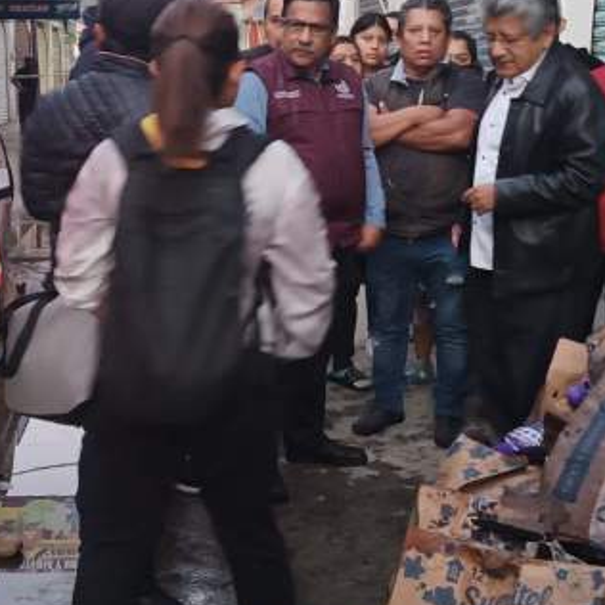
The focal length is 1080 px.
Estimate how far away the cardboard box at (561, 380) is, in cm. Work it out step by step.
Edges: (569, 339), (542, 420)
Actual size ≈ 28.9 cm
Apparent size = √((569 − 542)² + (420 − 339)²) = 85 px
Distance = focal length × actual size ÷ apparent size = 1080 × 28.9 ÷ 85 = 367.2 cm
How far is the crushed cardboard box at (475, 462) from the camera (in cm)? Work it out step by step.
Edges: (439, 462), (528, 463)
Actual size ≈ 27.0 cm
Apparent size = √((528 − 439)² + (463 − 462)²) = 89 px
Distance = focal length × actual size ÷ apparent size = 1080 × 27.0 ÷ 89 = 327.6 cm
